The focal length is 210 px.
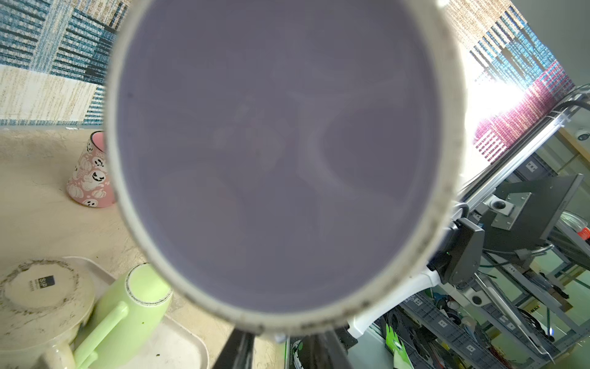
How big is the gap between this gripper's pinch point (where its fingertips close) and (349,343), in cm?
43.9

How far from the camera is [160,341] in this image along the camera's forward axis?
29.4cm

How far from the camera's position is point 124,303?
8.87 inches

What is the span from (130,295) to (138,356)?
104 millimetres

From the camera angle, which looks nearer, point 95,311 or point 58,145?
point 95,311

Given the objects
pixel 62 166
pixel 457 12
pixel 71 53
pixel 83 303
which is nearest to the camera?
pixel 83 303

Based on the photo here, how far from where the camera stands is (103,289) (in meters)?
0.291

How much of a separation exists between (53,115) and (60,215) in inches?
11.74

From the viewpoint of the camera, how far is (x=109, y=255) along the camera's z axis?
0.329 meters

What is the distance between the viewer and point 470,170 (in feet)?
1.927

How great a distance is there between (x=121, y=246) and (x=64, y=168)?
183mm

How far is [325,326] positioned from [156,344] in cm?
35.5

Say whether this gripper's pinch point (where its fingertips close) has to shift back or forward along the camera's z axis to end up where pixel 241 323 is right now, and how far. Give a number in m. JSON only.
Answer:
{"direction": "back", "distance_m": 0.044}

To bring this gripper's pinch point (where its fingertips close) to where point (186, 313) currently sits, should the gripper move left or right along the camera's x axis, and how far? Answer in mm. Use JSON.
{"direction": "left", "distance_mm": 164}

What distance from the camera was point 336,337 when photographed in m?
0.069

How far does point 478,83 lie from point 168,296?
30.91 inches

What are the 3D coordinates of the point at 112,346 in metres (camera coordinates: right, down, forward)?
(-0.188, 0.171, 0.224)

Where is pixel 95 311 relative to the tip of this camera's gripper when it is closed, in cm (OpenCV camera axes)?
(-20.9, 8.6, 13.2)

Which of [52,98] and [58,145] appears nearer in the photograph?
[58,145]

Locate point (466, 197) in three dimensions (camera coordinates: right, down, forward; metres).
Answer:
(0.519, 0.049, 0.591)

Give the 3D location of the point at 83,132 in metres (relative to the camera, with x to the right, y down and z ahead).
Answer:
(-0.465, -0.100, 0.476)

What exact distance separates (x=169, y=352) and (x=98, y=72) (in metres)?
0.600

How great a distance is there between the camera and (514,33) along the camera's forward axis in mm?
497

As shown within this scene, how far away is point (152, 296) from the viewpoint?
24.2 centimetres

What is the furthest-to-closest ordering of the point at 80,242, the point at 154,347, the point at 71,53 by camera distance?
the point at 71,53 > the point at 80,242 > the point at 154,347

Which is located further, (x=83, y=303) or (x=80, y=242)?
(x=80, y=242)

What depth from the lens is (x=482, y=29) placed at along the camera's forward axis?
19.52 inches
